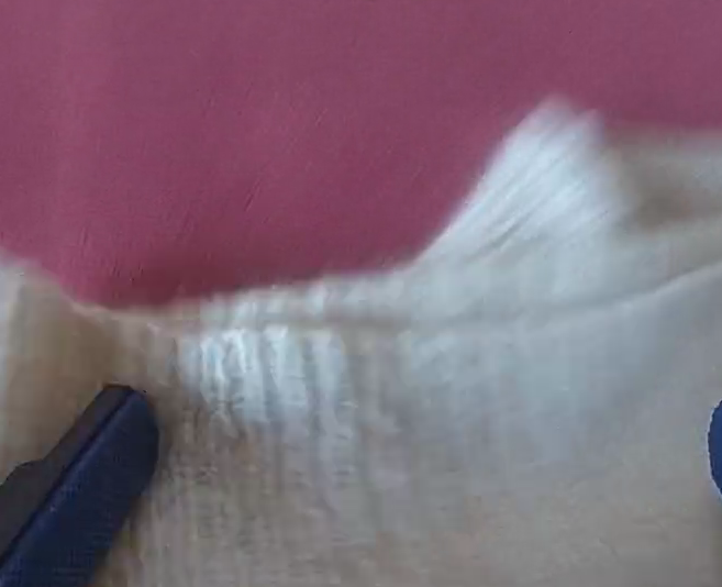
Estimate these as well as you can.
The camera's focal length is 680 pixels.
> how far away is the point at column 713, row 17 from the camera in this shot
19.9 centimetres
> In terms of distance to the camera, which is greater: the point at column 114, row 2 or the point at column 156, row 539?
the point at column 114, row 2
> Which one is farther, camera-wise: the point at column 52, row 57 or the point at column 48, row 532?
the point at column 52, row 57
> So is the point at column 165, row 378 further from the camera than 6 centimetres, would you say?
yep
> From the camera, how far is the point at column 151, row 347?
11.6 centimetres
